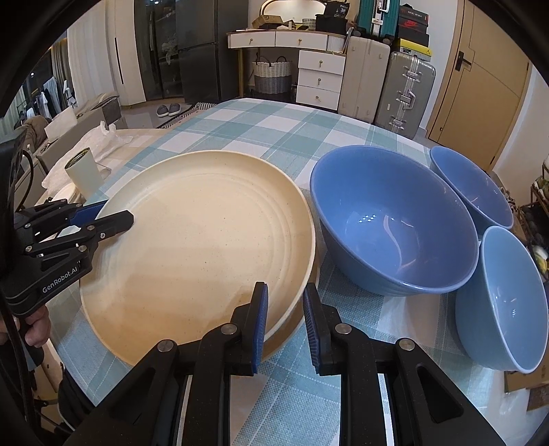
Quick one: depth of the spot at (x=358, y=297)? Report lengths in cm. 20.8 cm
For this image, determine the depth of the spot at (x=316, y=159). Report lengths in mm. 360 mm
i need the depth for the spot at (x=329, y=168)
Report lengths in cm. 19.8 cm
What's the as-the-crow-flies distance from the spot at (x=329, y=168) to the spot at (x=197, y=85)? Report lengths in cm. 243.6 cm
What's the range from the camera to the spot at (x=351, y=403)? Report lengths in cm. 4.2 cm
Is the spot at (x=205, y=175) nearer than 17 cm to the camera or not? no
